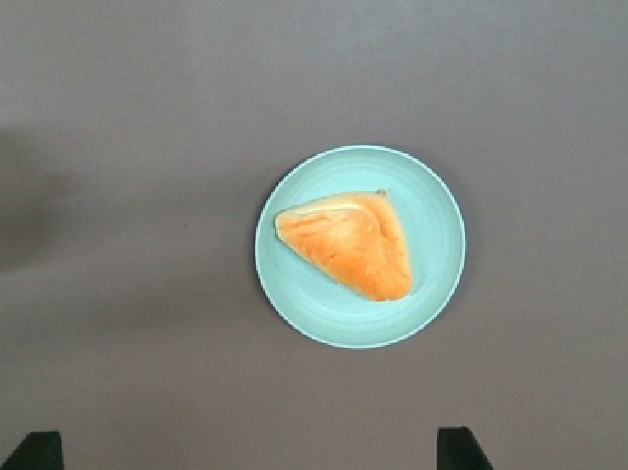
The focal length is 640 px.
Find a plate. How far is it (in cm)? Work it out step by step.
Position in the image: (316, 304)
Edge pixels: (255, 246), (466, 246)
Apparent size = 466 − 255 = 211 px
Physical size ≈ 20.0 cm
Distance from the camera = focal length × physical size / apparent size = 640 × 20.0 / 211 = 60.7 cm
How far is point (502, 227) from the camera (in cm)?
61.8
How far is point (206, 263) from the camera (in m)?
0.623
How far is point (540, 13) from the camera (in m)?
0.581
